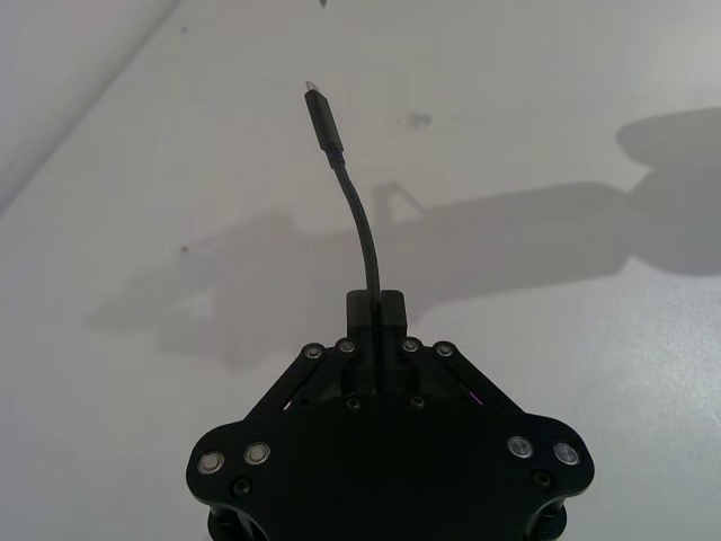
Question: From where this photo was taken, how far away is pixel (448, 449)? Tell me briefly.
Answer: 105 millimeters from the camera.

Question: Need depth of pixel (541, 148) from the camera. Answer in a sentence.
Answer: The depth is 286 millimeters.

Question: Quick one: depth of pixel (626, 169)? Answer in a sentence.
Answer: I'd estimate 264 millimeters.

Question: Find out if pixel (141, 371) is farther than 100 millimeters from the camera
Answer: yes

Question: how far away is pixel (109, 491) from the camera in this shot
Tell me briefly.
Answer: Roughly 242 millimeters.

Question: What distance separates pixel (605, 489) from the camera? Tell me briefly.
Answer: 197 millimeters or so.

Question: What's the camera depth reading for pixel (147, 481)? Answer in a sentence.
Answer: The camera is 242 millimeters from pixel (147, 481).

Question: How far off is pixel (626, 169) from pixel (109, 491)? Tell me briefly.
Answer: Looks like 350 millimeters.

